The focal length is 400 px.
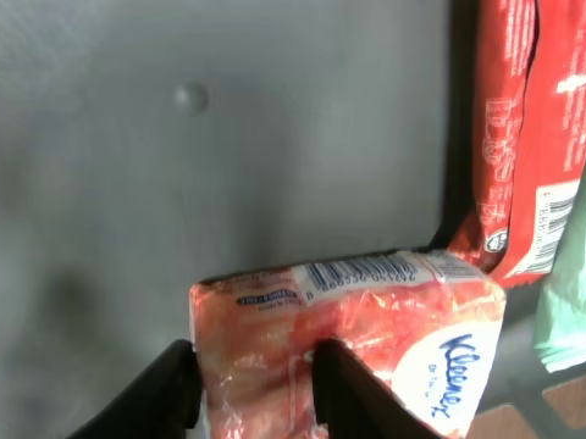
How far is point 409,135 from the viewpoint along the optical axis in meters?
0.09

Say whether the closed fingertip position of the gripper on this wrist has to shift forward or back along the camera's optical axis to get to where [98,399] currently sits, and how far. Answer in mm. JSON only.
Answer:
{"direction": "forward", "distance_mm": 17}

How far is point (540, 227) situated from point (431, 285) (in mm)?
31

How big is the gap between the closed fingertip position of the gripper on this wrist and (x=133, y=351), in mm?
37

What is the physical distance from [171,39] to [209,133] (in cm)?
1.9

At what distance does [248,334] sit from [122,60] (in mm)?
61

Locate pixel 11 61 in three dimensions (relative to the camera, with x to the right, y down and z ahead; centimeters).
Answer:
(-5.0, -2.8, 6.6)

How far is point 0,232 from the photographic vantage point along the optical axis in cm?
8.1

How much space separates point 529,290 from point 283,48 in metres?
0.10

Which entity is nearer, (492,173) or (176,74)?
(176,74)

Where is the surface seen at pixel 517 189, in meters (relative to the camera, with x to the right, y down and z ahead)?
(0.052, -0.007, 0.096)

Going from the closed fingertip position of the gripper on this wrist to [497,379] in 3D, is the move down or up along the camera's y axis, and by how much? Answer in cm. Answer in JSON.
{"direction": "down", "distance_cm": 2.0}

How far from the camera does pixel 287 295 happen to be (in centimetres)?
9.2

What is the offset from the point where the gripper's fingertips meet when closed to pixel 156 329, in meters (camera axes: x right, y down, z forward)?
(-0.028, -0.004, 0.009)

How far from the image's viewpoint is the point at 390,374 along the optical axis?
3.98 inches

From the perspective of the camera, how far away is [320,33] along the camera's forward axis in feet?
0.26

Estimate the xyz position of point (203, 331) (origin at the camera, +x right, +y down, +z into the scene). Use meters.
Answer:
(-0.020, 0.025, 0.087)

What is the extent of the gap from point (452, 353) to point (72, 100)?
4.13 inches

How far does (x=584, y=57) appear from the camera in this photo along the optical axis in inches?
3.25

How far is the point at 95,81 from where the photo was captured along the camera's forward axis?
0.07 metres

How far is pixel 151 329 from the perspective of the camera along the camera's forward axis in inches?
4.07

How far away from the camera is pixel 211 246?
9.5 centimetres

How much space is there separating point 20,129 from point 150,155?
0.98 inches

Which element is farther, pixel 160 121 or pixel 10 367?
pixel 10 367

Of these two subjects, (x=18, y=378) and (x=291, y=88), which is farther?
(x=18, y=378)
